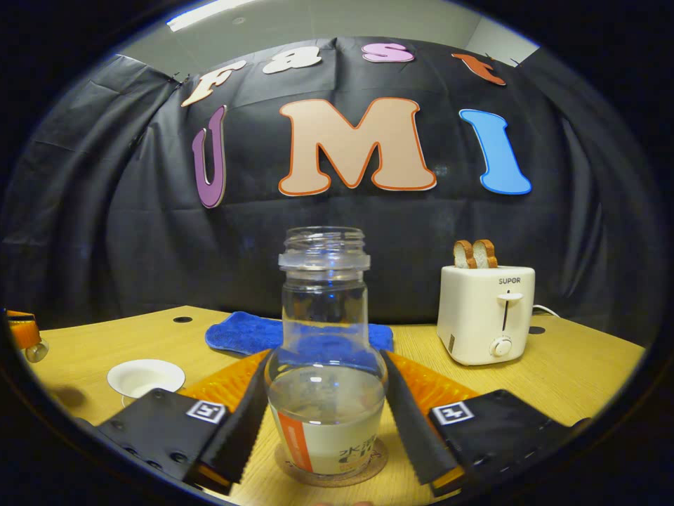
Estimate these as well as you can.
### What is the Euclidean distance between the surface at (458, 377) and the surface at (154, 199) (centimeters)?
about 110.8 centimeters

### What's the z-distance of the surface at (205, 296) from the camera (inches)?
about 24.5 inches

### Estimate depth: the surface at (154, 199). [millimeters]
about 664 millimeters

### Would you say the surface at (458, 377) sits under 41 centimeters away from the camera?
yes

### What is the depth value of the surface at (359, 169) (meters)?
about 0.508 meters

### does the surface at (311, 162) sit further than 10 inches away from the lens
yes

